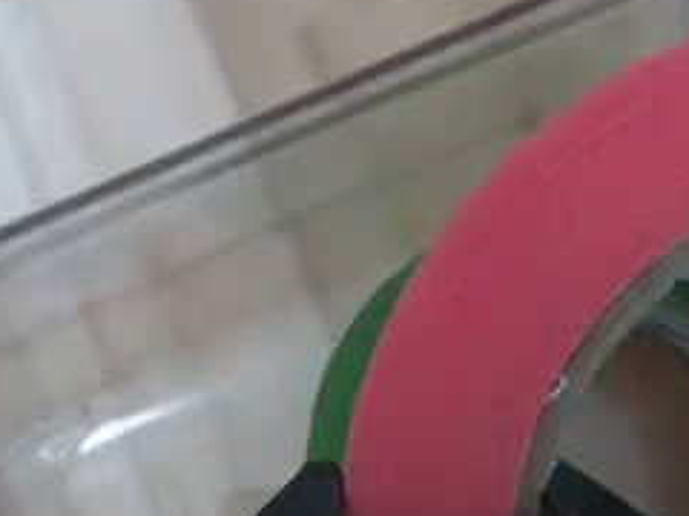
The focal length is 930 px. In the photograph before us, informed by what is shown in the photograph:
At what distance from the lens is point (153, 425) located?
22.8 centimetres

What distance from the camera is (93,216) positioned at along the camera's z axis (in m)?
0.240

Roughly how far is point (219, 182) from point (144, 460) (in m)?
0.072

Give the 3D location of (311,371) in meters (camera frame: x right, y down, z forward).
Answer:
(-0.008, 0.028, 0.229)

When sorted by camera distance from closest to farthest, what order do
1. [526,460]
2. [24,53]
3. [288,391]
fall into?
[526,460]
[288,391]
[24,53]

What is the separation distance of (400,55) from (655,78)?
5.84 inches

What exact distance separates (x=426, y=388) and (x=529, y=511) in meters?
0.016

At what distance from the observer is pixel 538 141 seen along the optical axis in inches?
3.95

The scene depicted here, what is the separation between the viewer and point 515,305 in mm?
98

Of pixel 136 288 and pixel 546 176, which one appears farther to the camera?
pixel 136 288

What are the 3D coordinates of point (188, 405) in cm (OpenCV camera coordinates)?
(-3.9, 3.7, 22.8)

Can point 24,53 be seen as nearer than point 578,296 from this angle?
No

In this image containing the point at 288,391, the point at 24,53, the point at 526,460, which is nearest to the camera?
the point at 526,460

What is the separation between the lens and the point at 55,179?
0.243 m

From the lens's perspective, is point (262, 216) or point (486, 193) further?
point (262, 216)

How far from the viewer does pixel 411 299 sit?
0.099m

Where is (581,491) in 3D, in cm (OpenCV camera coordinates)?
(2.4, 2.4, 9.3)

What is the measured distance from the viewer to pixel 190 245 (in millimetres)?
237

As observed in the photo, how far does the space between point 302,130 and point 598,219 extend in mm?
150

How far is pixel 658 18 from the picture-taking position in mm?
240

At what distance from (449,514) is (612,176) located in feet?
0.130

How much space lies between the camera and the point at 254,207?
0.781 ft
